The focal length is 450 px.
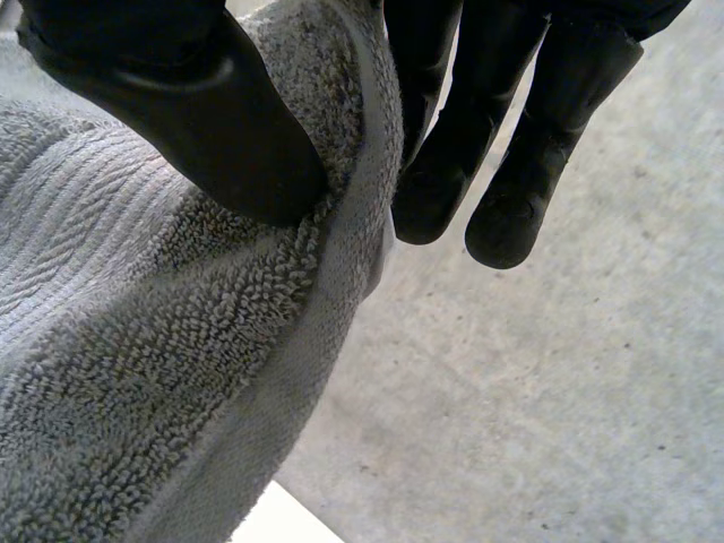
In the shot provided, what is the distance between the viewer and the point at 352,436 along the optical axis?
649 mm

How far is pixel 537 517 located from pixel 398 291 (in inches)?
13.87

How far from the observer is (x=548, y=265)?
0.58 metres

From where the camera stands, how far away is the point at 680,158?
541 mm

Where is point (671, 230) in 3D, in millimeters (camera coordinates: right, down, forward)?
(386, -46, 544)

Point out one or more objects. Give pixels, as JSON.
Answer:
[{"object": "towel", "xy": [113, 395]}]

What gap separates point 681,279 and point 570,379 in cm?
18.1

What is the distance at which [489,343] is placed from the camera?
601 mm

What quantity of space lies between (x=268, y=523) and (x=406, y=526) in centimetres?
19.5

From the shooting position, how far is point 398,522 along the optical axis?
2.079 ft

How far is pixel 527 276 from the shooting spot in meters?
0.59

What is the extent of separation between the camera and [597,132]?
565 millimetres

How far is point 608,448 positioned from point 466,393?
7.33 inches

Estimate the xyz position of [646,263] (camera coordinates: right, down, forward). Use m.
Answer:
(0.360, -0.006, 0.551)

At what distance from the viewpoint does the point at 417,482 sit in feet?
2.06
